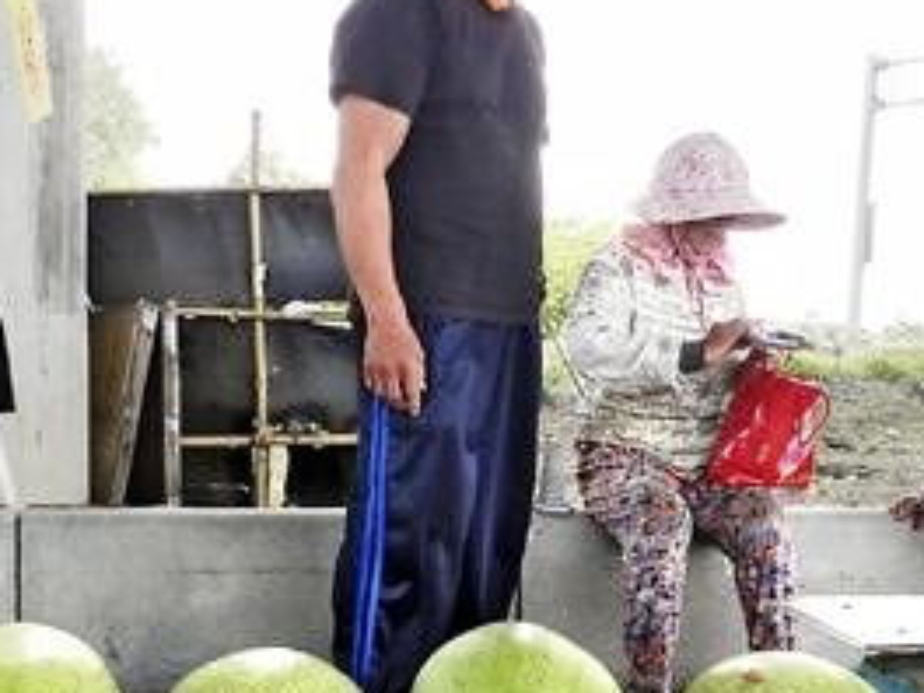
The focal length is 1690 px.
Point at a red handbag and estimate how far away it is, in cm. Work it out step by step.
Location: (768, 428)
Edges: (740, 484), (796, 376)
Span in pixels = sqrt((796 - 740)**2 + (484 - 376)**2) = 122 px
Real span ~ 22.3 cm
Distance = focal length * real span / span in pixels = 1690 * 22.3 / 122 = 308.9 cm
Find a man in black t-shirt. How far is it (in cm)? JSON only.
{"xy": [446, 264], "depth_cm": 263.2}
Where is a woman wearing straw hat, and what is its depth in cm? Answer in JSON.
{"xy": [673, 414], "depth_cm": 321.7}
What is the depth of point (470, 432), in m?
2.646
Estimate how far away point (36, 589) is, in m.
3.304
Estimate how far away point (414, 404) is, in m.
2.585
